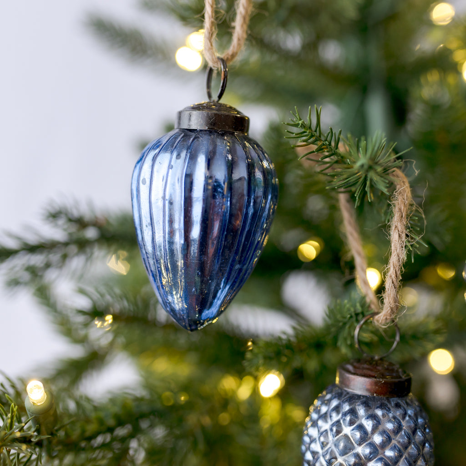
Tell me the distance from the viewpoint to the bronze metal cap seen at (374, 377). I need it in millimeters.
201
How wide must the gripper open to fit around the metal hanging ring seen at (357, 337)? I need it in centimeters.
1.4
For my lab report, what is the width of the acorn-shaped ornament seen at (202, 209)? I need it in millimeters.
42
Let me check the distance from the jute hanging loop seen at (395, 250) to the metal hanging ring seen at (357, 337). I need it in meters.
0.033
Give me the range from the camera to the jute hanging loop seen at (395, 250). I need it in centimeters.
19.7
